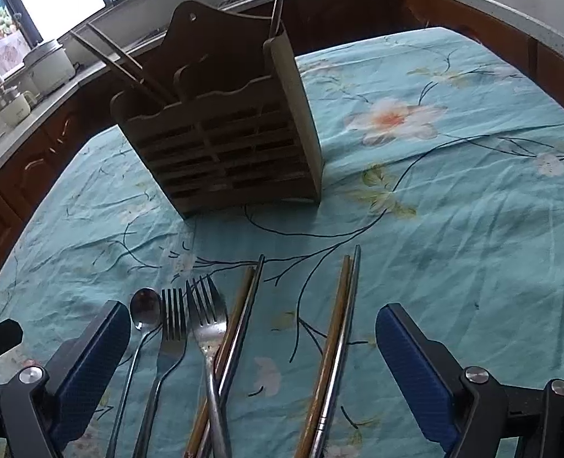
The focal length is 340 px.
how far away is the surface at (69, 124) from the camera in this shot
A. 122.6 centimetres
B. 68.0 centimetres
A.
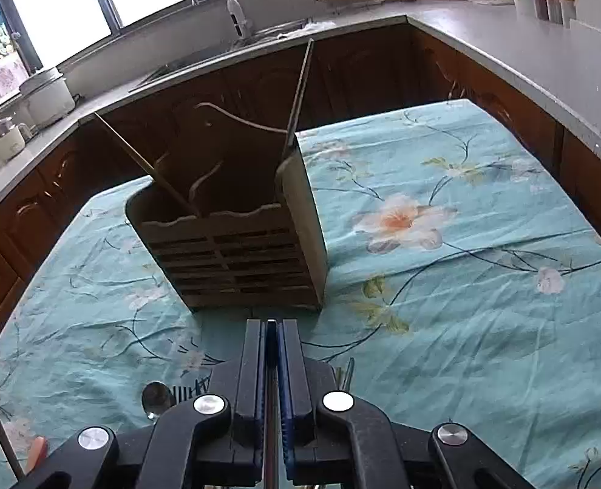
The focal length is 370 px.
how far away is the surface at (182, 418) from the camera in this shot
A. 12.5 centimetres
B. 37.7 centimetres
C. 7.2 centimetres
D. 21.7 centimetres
C.
